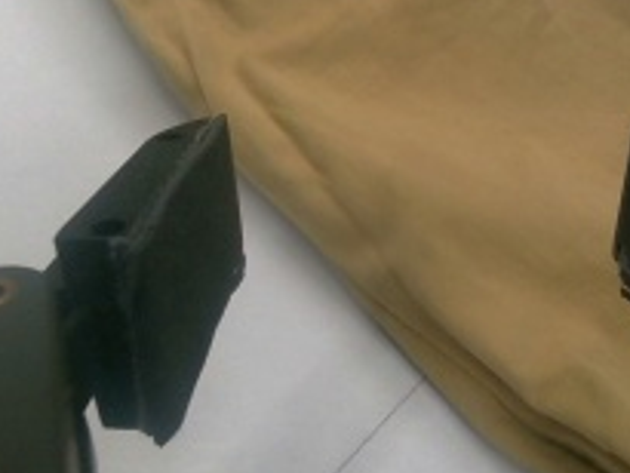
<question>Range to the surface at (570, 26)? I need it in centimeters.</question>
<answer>Approximately 22 cm</answer>
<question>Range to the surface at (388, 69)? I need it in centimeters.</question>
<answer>Approximately 20 cm</answer>
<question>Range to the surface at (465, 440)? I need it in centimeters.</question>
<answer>Approximately 17 cm</answer>
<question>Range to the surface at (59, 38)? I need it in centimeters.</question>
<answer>Approximately 22 cm</answer>
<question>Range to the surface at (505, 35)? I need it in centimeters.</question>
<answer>Approximately 21 cm</answer>
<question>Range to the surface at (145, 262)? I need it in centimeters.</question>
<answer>Approximately 8 cm</answer>
